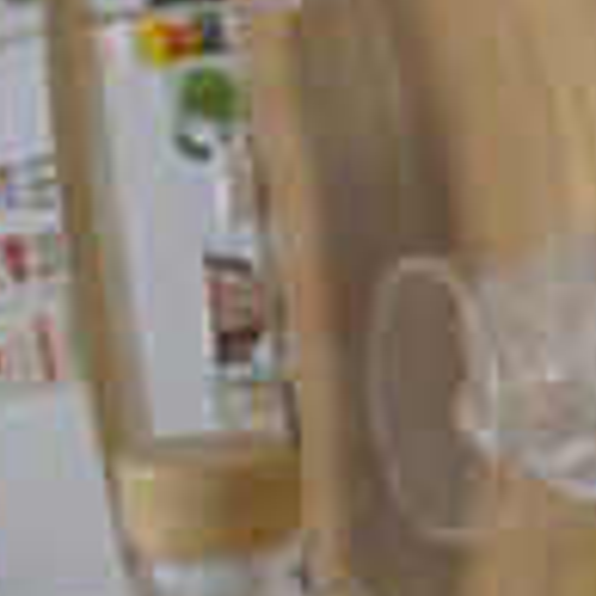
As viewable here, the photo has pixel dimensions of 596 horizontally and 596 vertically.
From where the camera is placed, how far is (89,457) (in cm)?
190.1

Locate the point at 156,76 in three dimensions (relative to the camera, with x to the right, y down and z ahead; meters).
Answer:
(-0.503, -0.904, 1.952)

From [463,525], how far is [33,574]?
2.214 metres

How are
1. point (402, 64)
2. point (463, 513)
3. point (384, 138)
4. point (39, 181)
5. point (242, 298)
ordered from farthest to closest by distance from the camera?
point (39, 181) > point (242, 298) > point (384, 138) > point (402, 64) > point (463, 513)

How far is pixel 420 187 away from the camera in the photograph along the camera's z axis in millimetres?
264

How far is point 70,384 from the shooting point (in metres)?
0.182

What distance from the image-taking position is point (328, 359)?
1.475 feet

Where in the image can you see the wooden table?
[562,21]

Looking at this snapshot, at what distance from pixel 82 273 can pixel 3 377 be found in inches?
2.09

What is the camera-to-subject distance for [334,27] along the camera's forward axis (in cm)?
32.5

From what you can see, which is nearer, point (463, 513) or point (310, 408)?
point (463, 513)

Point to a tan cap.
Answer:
(211, 500)

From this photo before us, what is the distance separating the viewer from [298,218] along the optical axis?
0.488m

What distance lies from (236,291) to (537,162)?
42.1 cm

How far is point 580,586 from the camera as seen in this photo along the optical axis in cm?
15.4

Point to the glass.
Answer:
(562, 371)

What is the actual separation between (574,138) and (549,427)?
0.109 meters

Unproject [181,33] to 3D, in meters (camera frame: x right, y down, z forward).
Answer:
(-0.123, -0.335, 0.593)

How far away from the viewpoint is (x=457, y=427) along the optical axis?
139 millimetres

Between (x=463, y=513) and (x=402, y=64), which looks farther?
(x=402, y=64)
